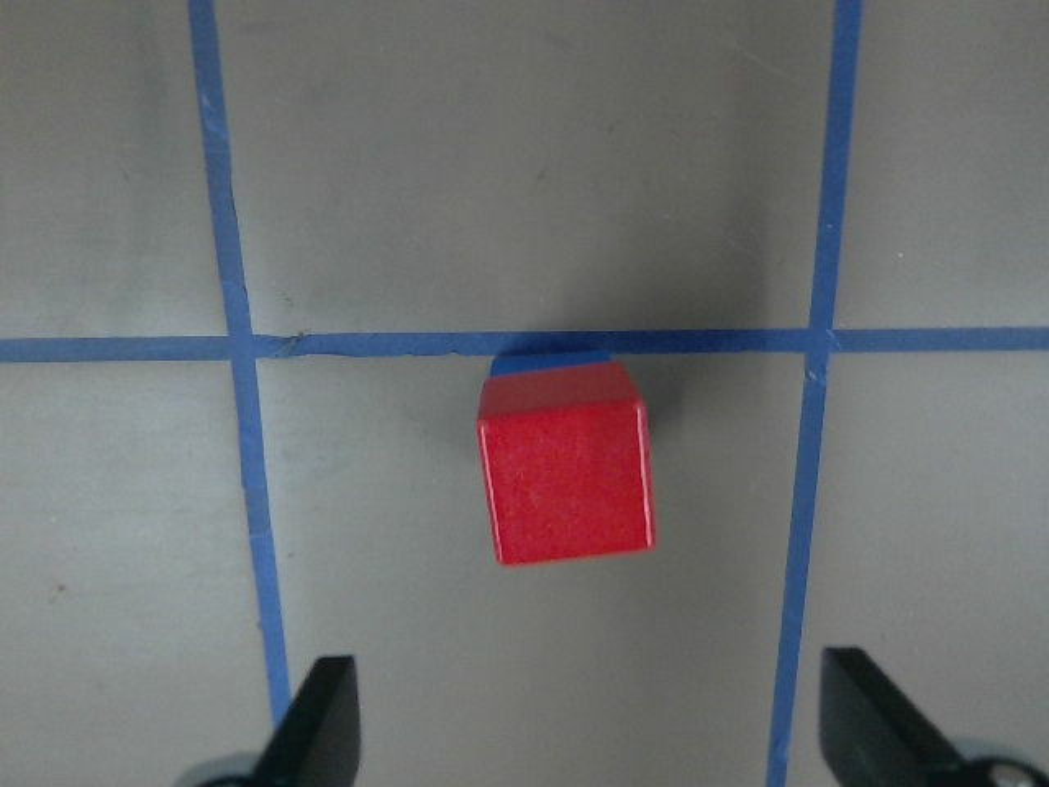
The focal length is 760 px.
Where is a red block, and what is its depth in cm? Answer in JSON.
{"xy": [563, 433], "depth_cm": 22.8}
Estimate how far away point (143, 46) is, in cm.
28.0
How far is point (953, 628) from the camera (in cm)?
34.9
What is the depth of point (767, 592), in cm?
34.3
